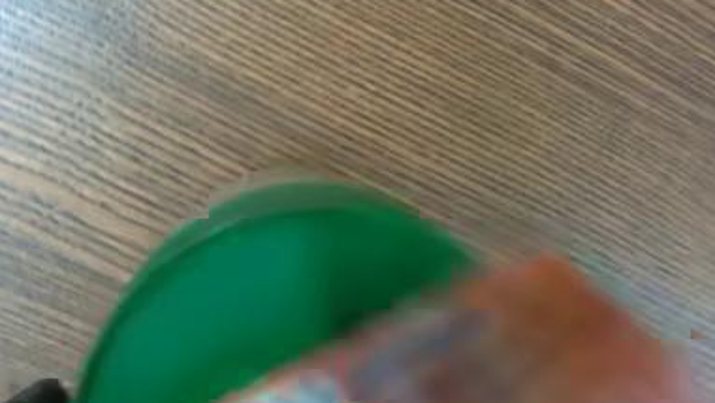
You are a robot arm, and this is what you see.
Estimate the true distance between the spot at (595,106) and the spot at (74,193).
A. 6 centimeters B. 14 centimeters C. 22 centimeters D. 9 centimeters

B.

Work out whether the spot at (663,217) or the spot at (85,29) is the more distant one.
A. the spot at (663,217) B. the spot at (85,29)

A.

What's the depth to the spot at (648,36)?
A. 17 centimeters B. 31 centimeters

A.

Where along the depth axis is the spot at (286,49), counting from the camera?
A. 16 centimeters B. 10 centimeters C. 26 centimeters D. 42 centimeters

A.

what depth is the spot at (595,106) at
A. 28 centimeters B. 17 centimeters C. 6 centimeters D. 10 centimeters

B.

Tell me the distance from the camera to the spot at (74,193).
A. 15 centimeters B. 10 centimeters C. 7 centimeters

A.

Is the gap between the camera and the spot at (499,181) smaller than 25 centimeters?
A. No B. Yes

B.

